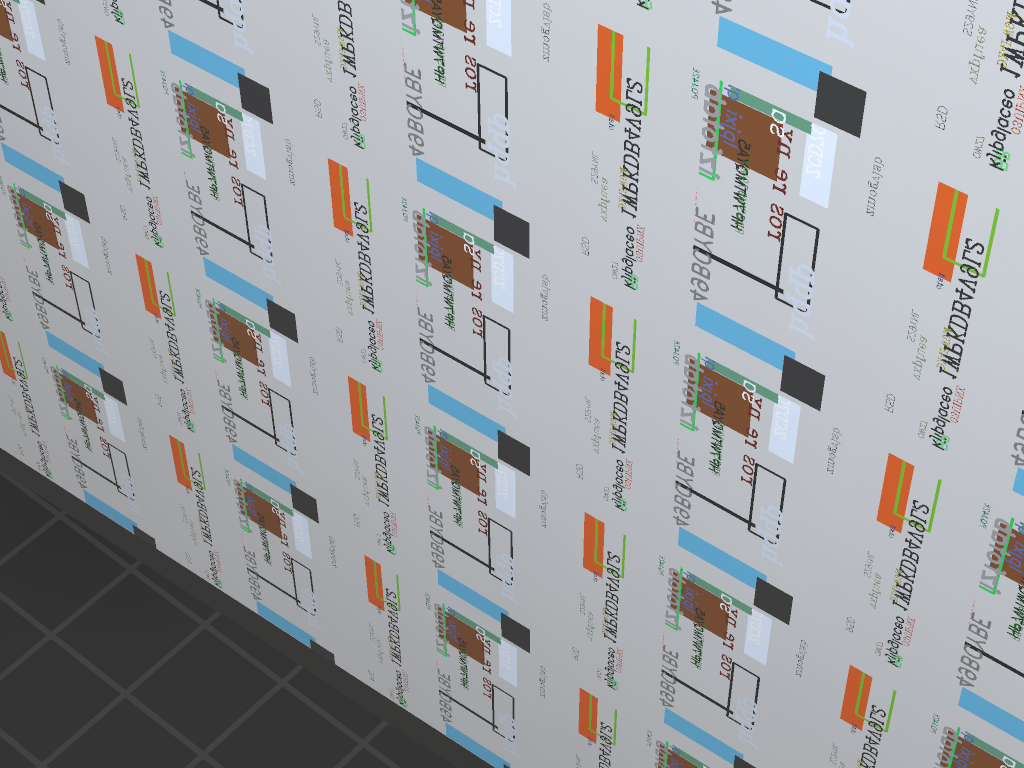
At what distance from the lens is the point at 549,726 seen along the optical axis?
0.44 metres

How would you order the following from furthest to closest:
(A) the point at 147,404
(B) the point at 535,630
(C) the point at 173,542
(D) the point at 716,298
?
(C) the point at 173,542, (A) the point at 147,404, (B) the point at 535,630, (D) the point at 716,298

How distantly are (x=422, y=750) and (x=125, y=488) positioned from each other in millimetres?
162

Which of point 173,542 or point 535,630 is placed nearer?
point 535,630

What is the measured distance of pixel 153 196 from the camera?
0.41 meters

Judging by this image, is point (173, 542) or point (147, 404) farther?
point (173, 542)

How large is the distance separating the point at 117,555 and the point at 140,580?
0.041ft

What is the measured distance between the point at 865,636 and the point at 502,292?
0.261 ft

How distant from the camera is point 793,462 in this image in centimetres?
33.5

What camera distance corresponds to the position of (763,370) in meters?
0.33

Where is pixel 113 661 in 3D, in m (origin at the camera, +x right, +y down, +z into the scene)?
(-0.115, 0.080, 0.641)

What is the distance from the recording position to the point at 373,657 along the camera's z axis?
46.7cm

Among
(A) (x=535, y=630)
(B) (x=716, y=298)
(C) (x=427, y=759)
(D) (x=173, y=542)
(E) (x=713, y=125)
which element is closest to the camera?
(E) (x=713, y=125)

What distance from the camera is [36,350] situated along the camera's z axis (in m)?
0.48

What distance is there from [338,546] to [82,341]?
0.07 m

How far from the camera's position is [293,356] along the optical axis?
0.41 meters

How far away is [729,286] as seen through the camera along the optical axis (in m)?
0.32

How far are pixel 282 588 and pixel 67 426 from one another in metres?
0.06

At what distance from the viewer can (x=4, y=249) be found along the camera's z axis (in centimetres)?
45.7

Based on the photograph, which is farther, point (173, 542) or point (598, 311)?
point (173, 542)

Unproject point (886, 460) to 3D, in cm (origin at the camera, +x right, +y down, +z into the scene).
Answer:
(5.4, 1.1, 32.1)

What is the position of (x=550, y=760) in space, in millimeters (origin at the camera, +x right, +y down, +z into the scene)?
(8, 76, 446)

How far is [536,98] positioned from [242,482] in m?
0.16
